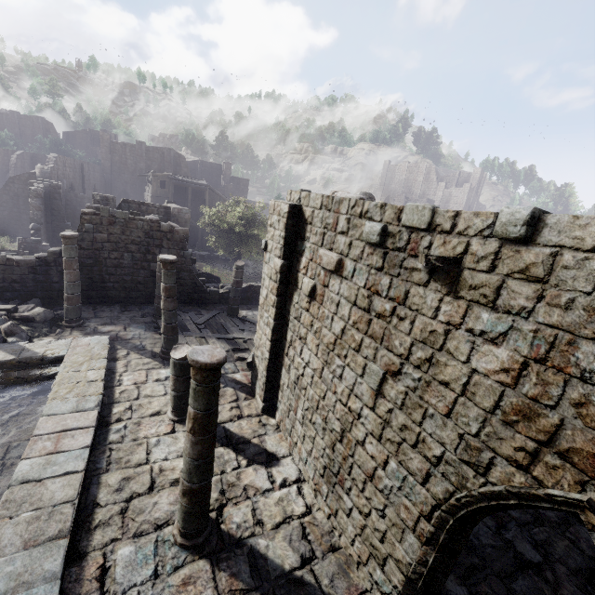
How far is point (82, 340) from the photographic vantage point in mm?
11344

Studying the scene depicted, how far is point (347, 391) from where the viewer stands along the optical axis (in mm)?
6145

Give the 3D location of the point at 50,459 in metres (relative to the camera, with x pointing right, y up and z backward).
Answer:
(-5.40, -3.55, -6.50)

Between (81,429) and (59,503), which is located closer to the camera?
(59,503)

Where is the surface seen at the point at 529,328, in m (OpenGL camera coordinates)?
(2.60, -0.35, -3.33)

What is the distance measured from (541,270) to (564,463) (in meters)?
2.01

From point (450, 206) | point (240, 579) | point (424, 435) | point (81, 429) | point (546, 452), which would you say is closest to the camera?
point (546, 452)

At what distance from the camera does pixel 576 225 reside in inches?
118

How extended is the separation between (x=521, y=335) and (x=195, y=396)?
4.62 m

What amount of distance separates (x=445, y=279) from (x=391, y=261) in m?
1.07

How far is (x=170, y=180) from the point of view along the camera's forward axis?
38094 millimetres

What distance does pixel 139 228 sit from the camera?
15.1 metres

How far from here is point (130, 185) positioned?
163ft

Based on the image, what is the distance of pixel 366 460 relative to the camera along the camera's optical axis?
5.62m

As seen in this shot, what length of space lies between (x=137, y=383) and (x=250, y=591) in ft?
22.6

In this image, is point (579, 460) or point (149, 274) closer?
point (579, 460)

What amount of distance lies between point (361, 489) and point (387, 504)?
69cm

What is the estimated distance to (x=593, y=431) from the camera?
284cm

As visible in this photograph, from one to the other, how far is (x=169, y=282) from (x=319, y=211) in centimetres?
645

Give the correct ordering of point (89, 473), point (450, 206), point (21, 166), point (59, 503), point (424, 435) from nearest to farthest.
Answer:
point (424, 435) → point (59, 503) → point (89, 473) → point (21, 166) → point (450, 206)

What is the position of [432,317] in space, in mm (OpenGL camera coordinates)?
(2018, -298, -4438)

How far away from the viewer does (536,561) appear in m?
6.43
